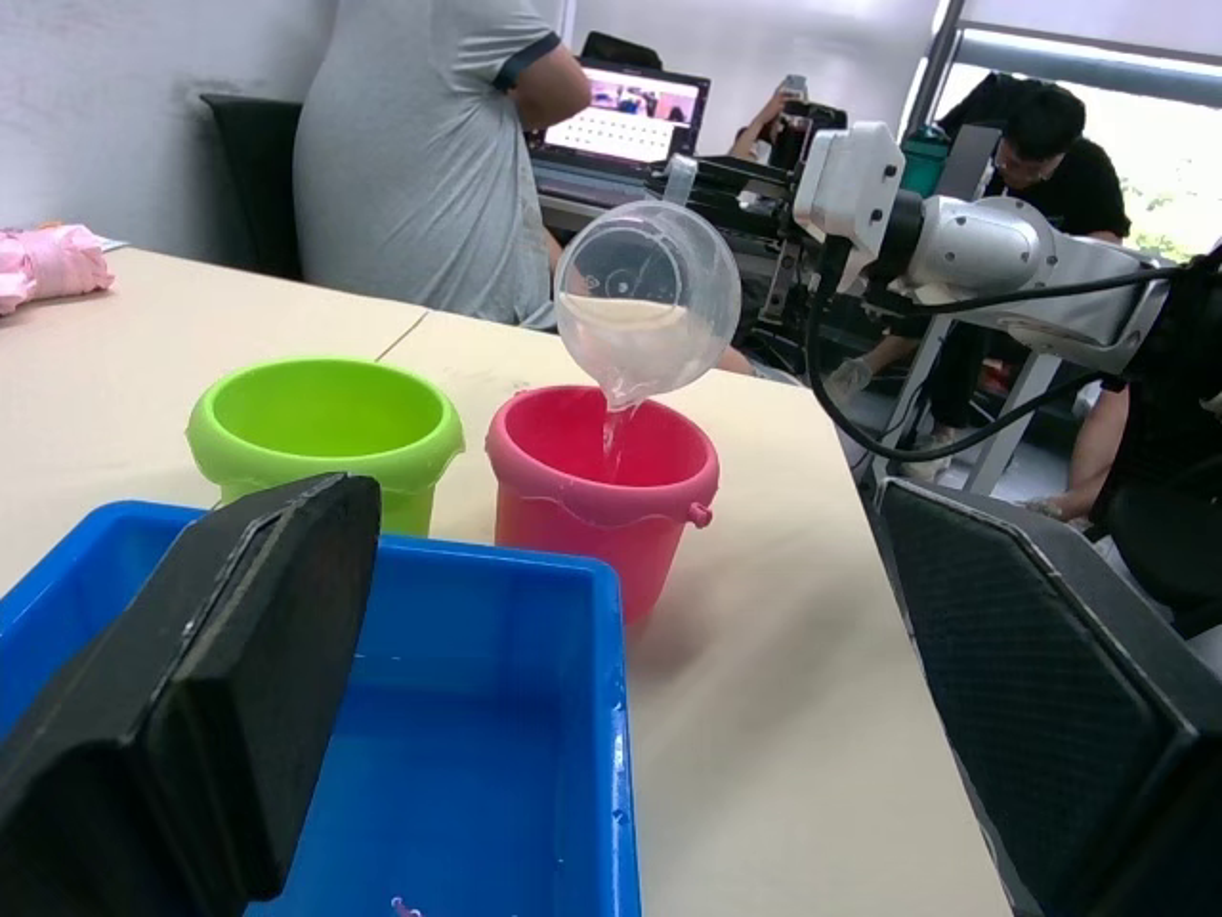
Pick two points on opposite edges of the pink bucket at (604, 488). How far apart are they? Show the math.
Real size ~ 9.9 cm
Endpoints: (494, 421), (680, 534)
Size in pixels = sqrt((680 - 494)**2 + (534 - 421)**2) = 218 px
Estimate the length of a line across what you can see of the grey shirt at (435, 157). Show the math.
Real size ~ 32.2 cm
Endpoints: (297, 153), (528, 161)
Size in pixels = sqrt((528 - 297)**2 + (161 - 153)**2) = 231 px
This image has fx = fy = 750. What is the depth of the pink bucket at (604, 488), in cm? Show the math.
Distance from the camera = focal length * real size / size in pixels = 750 * 9.9 / 218 = 34.1 cm
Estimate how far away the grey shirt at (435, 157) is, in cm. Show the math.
Distance from the camera = focal length * real size / size in pixels = 750 * 32.2 / 231 = 104.5 cm
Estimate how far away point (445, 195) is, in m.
1.06
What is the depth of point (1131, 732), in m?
0.06
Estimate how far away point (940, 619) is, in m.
0.09
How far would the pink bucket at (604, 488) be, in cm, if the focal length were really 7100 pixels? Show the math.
Distance from the camera = focal length * real size / size in pixels = 7100 * 9.9 / 218 = 322.4 cm
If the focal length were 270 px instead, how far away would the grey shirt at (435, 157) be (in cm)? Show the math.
Distance from the camera = focal length * real size / size in pixels = 270 * 32.2 / 231 = 37.6 cm
